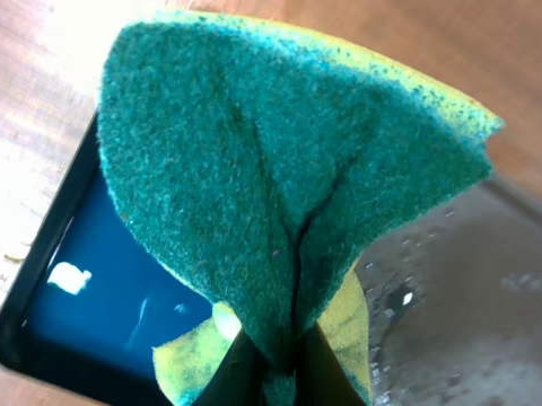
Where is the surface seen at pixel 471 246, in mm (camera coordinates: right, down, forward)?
(183, 40, 326)

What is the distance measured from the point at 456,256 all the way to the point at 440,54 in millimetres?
176

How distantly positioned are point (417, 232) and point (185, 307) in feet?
0.690

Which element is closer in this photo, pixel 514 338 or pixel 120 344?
pixel 120 344

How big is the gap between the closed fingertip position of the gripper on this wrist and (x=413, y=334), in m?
0.295

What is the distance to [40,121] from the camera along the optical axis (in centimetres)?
27.2

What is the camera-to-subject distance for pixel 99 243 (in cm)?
29.3

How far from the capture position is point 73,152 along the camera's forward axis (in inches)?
10.96

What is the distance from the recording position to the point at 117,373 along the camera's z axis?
0.317m

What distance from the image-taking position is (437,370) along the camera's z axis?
0.354m

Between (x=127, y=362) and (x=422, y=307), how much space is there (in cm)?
26.9

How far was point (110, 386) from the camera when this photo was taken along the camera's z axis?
1.017 ft

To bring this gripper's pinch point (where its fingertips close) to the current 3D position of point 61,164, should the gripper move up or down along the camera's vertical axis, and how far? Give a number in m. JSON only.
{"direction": "up", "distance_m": 0.063}

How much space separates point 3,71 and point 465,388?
0.489 meters

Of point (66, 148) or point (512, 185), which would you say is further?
point (512, 185)

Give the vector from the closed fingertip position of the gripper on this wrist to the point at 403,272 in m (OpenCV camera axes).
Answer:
(0.117, 0.029, 0.231)

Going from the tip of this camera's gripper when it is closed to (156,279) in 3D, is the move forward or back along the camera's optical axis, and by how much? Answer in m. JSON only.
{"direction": "forward", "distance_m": 0.209}

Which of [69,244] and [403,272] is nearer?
[69,244]

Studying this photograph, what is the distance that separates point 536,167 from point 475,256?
0.096m

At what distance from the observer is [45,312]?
300 mm

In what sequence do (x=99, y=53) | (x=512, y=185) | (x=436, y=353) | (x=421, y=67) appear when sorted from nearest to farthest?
(x=99, y=53) → (x=421, y=67) → (x=512, y=185) → (x=436, y=353)

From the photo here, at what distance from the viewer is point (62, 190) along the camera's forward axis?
25.9cm

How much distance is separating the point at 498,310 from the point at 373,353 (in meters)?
0.130

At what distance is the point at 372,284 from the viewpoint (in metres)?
0.326

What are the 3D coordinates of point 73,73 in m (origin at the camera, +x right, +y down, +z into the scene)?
(-0.142, -0.093, 0.267)

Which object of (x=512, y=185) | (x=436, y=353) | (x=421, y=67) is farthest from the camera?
(x=436, y=353)

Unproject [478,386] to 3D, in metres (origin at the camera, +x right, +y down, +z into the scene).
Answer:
(0.212, 0.187, 0.363)
